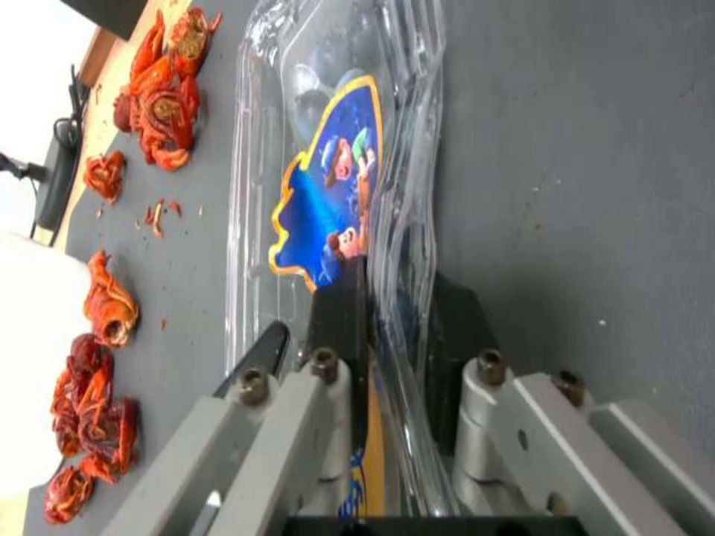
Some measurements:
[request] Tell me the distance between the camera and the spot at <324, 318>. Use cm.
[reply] I'd say 10.4 cm.
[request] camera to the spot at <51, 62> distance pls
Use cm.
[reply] The depth is 65.7 cm.
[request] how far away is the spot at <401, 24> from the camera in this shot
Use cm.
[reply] The depth is 14.6 cm.
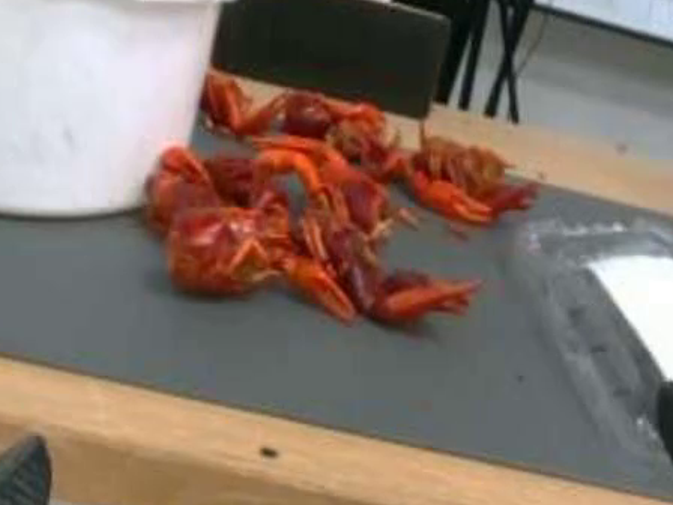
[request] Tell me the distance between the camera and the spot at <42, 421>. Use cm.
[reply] I'd say 24.9 cm.
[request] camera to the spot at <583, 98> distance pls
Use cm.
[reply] The depth is 293.7 cm.
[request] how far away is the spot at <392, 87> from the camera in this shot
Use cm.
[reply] The depth is 80.2 cm.
